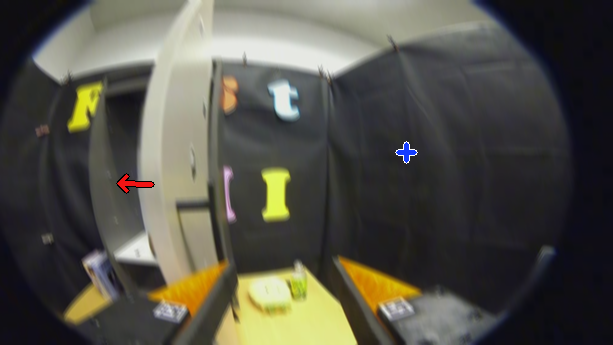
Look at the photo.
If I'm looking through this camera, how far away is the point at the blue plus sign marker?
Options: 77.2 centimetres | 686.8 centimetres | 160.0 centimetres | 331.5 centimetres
77.2 centimetres
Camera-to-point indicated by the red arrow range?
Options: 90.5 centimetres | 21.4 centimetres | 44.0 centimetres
44.0 centimetres
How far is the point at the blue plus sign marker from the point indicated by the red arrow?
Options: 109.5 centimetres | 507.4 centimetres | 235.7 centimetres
109.5 centimetres
